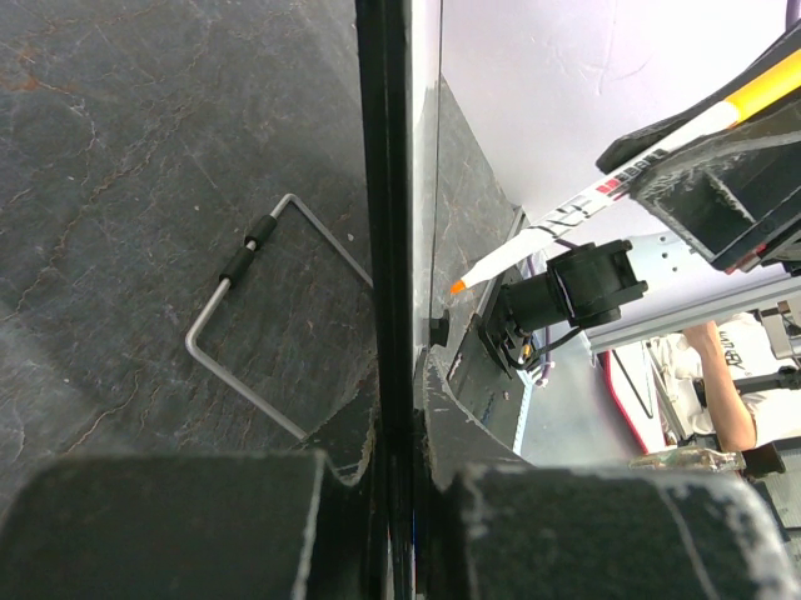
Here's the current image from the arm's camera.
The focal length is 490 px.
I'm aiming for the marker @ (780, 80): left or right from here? right
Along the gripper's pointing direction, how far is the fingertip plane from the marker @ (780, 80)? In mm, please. approximately 101 mm
